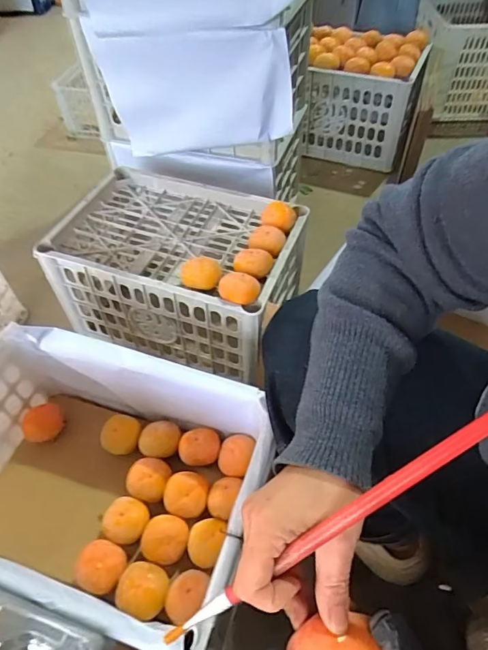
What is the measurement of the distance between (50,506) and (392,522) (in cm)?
47.3

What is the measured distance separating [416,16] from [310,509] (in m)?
1.930

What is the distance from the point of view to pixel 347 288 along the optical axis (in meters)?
0.350

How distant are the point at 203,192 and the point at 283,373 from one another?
575 millimetres

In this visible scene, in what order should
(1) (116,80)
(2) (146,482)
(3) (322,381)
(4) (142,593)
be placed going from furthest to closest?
(1) (116,80)
(2) (146,482)
(4) (142,593)
(3) (322,381)

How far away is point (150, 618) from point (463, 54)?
1579mm

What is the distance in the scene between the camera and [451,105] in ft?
4.727

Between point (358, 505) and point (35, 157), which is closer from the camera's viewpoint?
point (358, 505)

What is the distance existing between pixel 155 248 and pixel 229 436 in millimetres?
370

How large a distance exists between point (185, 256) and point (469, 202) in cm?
57.3

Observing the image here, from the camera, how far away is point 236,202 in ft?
2.845

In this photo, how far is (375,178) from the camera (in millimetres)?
1313

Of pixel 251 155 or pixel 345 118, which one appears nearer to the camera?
pixel 251 155

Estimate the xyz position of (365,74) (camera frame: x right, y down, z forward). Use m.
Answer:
(0.329, -0.678, 1.183)

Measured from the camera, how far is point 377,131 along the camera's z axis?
1.276 meters

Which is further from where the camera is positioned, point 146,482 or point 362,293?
point 146,482

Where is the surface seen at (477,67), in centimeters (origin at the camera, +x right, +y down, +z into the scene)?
(70.6, -78.0, 132.3)

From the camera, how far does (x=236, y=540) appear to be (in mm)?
457

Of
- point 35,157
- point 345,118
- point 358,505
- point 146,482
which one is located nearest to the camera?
point 358,505

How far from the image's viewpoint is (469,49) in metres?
1.279

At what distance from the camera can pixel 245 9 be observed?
1.037m

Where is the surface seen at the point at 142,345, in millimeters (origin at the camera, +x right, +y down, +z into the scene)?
(-208, 41, 895)

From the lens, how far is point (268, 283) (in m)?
0.697
